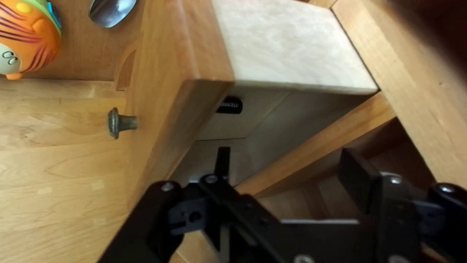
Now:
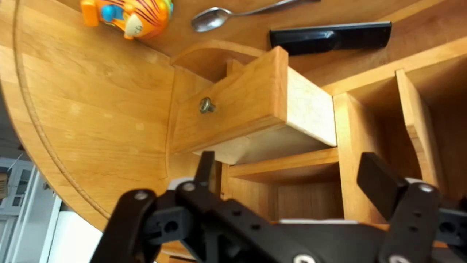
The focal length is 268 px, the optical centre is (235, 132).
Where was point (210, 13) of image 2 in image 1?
out of view
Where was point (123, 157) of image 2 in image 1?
[86, 237]
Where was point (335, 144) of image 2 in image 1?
[375, 87]
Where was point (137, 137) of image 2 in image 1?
[100, 201]
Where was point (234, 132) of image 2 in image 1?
[161, 150]
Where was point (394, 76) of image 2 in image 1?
out of view
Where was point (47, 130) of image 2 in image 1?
out of view
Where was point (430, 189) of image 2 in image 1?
on the gripper
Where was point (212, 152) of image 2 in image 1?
on the gripper
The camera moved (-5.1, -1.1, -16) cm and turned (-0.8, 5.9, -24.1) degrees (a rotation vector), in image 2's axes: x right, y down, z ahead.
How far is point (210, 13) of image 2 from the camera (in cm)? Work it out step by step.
Match in image 1: out of view, so can't triangulate
Depth ~ 43.1 cm
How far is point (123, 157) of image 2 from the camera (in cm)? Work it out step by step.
Match in image 1: (86, 237)
Lens distortion: small
With the camera's turn undone = (86, 237) rotated by (0.8, -5.9, 24.1) degrees = (17, 160)
Parallax in x = 17 - 123 = -106 px
Pixels from centre = 17 - 235 = -218 px
Depth = (focal length * move right - pixels from centre * move ahead) / parallax = (268 * (-5.1) - (-218) * (-16)) / (-106) = (-1366.8 - 3488) / (-106) = -4854.8 / (-106) = 45.8 cm
